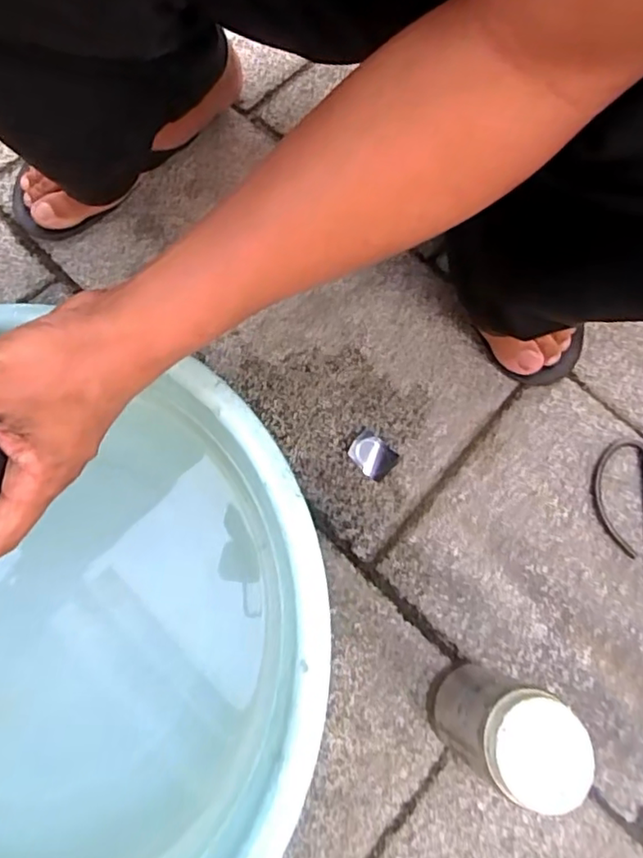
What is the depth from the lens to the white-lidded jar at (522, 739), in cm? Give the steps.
Opposite edges: (442, 674), (588, 795)
Actual size parallel to the image plane: about 12.0 cm
Apparent size = sqrt((588 - 442)^2 + (795 - 674)^2) = 190 px
Focal length: about 600 px
Depth = focal length * actual size / apparent size = 600 * 12.0 / 190 = 37.9 cm
